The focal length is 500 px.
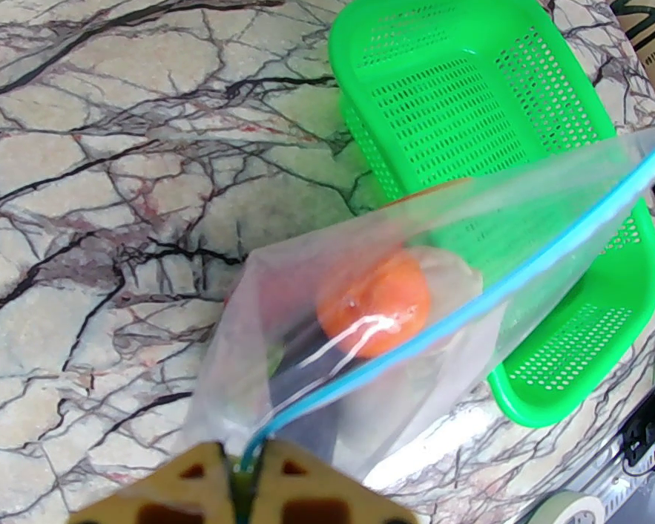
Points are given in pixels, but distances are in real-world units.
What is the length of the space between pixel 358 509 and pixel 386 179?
1.074ft

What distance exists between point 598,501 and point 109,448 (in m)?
0.506

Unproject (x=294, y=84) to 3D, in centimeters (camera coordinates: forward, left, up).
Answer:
(42.5, 2.6, 15.7)

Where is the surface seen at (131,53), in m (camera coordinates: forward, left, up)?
(0.383, 0.167, 0.183)

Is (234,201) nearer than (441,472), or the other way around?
(234,201)

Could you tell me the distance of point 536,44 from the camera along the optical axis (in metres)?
0.425

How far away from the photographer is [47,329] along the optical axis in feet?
1.097

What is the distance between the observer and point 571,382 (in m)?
0.371

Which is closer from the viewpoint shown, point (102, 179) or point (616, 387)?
point (102, 179)

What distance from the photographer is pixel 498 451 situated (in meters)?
0.441

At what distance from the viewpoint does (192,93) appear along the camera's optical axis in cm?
39.5

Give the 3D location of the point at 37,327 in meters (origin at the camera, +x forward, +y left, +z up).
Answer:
(0.332, 0.219, -0.055)

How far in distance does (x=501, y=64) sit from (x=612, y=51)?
0.300 metres

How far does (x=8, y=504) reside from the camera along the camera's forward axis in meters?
0.301

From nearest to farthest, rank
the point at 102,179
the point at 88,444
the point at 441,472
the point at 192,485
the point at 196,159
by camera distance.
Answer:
the point at 192,485, the point at 88,444, the point at 102,179, the point at 196,159, the point at 441,472

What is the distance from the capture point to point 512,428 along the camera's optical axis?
17.65 inches

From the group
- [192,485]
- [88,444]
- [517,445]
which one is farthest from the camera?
[517,445]

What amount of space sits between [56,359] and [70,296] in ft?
0.168

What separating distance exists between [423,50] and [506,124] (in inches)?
4.71

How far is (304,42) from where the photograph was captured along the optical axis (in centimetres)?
43.5

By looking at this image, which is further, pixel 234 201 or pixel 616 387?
pixel 616 387

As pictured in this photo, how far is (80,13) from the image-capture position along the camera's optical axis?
1.222ft

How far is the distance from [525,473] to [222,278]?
370mm
